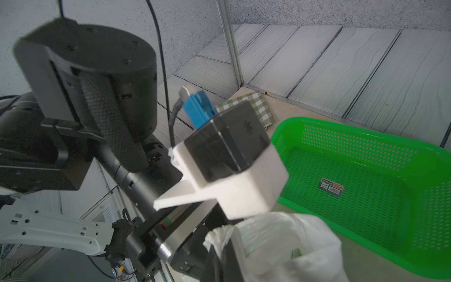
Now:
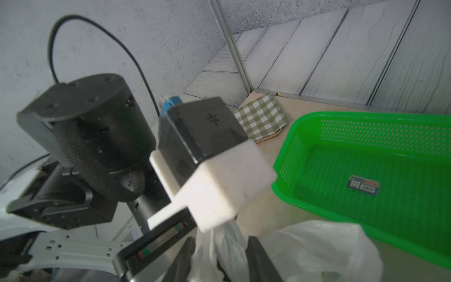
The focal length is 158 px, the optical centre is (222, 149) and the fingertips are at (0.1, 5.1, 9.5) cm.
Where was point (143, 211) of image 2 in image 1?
[141, 190]
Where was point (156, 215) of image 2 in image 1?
[169, 199]
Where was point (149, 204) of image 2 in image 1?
[146, 183]
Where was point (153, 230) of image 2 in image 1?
[161, 210]
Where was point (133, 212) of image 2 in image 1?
[126, 190]
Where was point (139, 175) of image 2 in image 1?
[139, 147]
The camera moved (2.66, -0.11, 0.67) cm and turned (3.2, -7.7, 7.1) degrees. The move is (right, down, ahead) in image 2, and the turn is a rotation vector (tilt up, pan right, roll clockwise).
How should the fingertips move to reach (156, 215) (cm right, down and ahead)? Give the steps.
Same point in image 1: (169, 199)
Lens distortion: small
With the camera's turn undone = (169, 199) rotated by (-3.2, 7.7, -7.1) degrees = (198, 212)
Disparity in x = 198 - 156 = 42 px
Pixels from centre = 198 - 222 = -24 px
Depth = (focal length × move right - pixels from centre × move ahead) / disparity = (158 × 2.66 - (-24) × 0.67) / 42 = (420.28 - (-16.08)) / 42 = 436.36 / 42 = 10.4 cm
Right of the camera ≈ -4.4 cm
Down from the camera ≈ 4.0 cm
Offset = (right, down, depth) - fingertips = (-4.4, 4.0, 10.4) - (0.1, 5.1, 9.5) = (-4.5, -1.1, 0.9) cm
Would closing now pinch that exact spot? maybe
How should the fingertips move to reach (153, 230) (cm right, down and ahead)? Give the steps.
Same point in image 1: (161, 210)
Lens distortion: small
With the camera's turn undone = (161, 210) rotated by (-3.2, 7.7, -7.1) degrees = (191, 224)
Disparity in x = 191 - 153 = 38 px
Pixels from centre = 191 - 222 = -31 px
Depth = (focal length × move right - pixels from centre × move ahead) / disparity = (158 × 2.66 - (-31) × 0.67) / 38 = (420.28 - (-20.77)) / 38 = 441.05 / 38 = 11.6 cm
Right of the camera ≈ -5.1 cm
Down from the camera ≈ 5.5 cm
Offset = (right, down, depth) - fingertips = (-5.1, 5.5, 11.6) - (0.1, 5.1, 9.5) = (-5.2, 0.4, 2.1) cm
Would closing now pinch that exact spot? no
